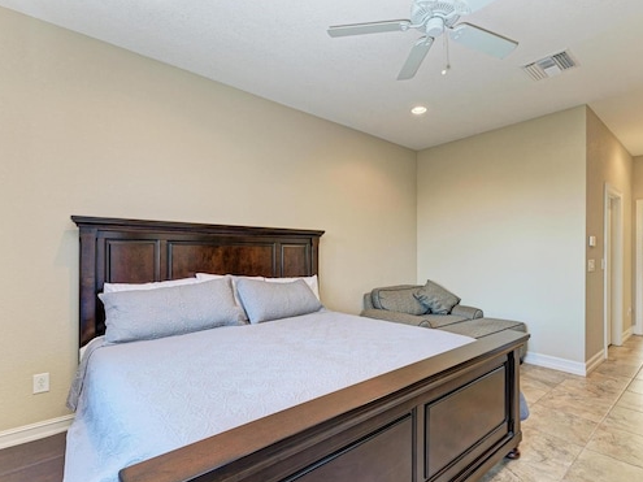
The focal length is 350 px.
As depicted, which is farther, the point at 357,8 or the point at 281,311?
the point at 281,311

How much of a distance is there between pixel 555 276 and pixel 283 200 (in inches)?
120

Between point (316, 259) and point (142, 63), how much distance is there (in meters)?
2.26

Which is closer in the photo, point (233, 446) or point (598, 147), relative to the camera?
point (233, 446)

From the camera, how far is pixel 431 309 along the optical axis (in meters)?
4.34

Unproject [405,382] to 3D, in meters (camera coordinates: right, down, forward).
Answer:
(0.34, 0.57, 1.37)

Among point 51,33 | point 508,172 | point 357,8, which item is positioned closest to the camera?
point 357,8

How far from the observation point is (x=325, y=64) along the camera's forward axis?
115 inches

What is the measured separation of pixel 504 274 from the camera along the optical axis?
4.09 m

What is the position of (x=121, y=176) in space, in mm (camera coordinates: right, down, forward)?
(-1485, -482, 2845)

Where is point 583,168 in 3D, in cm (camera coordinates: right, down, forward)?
(272, -75, 341)

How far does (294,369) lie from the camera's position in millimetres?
1642

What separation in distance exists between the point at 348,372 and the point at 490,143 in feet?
12.6

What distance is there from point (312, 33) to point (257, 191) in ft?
4.99

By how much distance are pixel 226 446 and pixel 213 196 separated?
259 cm

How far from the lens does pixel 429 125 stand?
4.17 meters

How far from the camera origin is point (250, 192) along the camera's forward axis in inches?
138

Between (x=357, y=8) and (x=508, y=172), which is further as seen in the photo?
(x=508, y=172)

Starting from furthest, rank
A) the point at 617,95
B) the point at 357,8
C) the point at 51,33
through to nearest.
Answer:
the point at 617,95 → the point at 51,33 → the point at 357,8

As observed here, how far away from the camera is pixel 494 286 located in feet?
13.7

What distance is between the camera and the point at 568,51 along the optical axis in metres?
2.53

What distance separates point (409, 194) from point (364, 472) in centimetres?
434

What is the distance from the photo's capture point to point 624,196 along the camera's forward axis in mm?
4618
